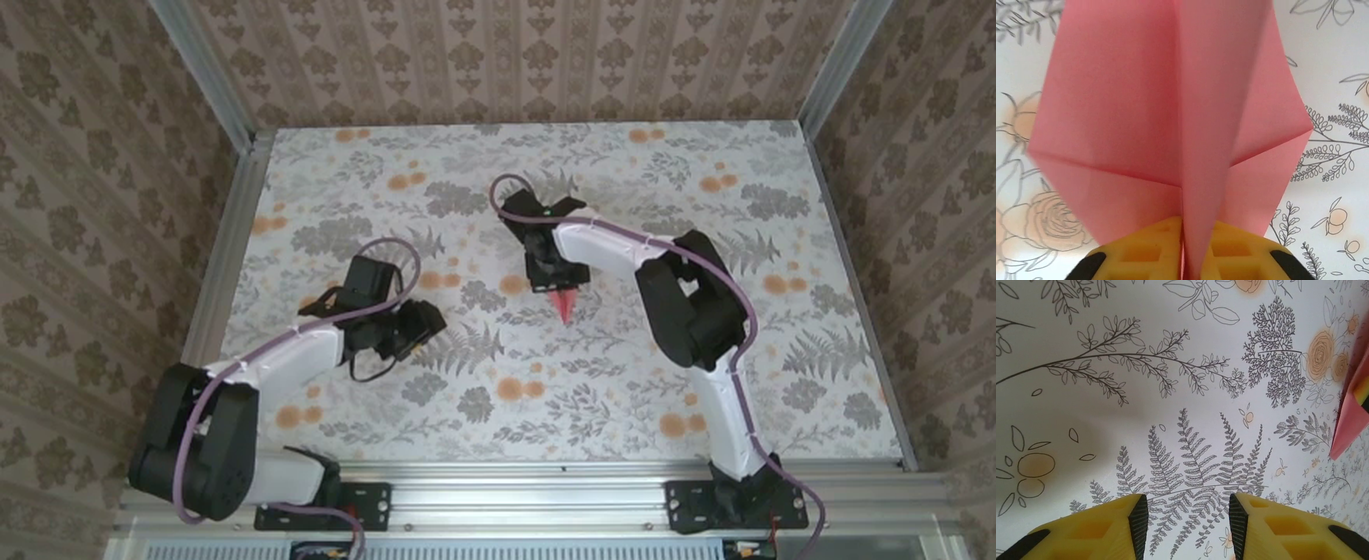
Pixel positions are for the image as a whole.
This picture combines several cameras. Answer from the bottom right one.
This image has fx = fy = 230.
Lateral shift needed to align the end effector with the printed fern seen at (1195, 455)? Right by 0.4 centimeters
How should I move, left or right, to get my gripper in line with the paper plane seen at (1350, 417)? Right
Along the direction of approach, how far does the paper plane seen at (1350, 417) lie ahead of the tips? 14.4 centimeters
